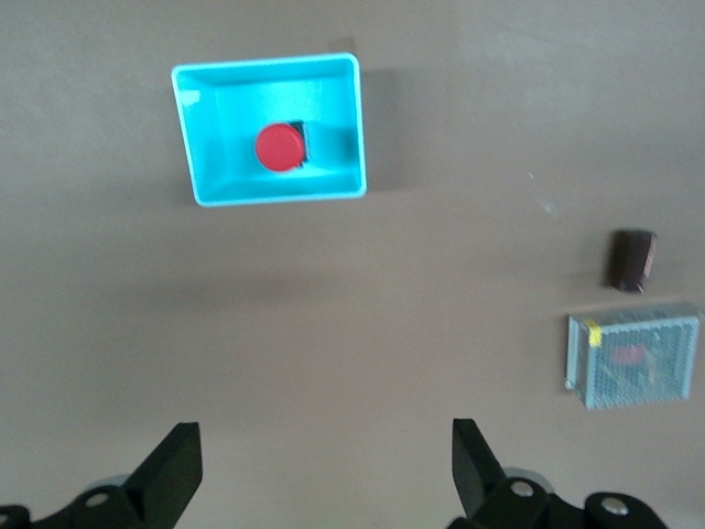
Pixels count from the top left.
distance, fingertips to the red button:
23.3 cm
